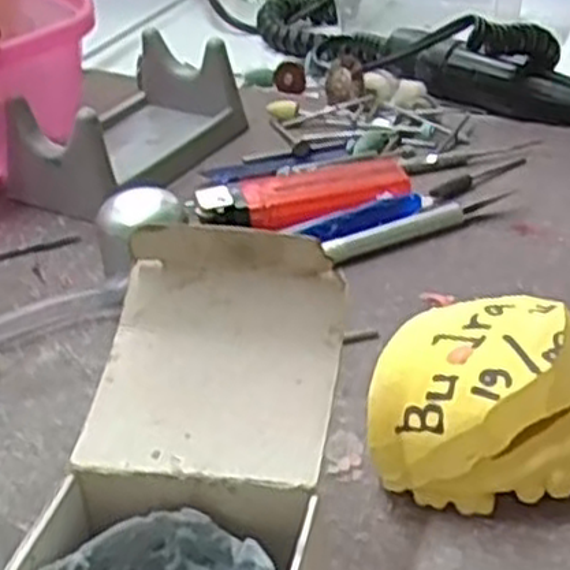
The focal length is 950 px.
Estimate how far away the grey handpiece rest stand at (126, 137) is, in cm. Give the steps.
Edge pixels: (6, 189), (233, 72)
Actual size ≈ 10.6 cm
Size in the image = √((233 - 6)² + (189 - 72)²) = 255 px
Distance from the camera = focal length · actual size / size in the image = 950 · 10.6 / 255 = 39.5 cm
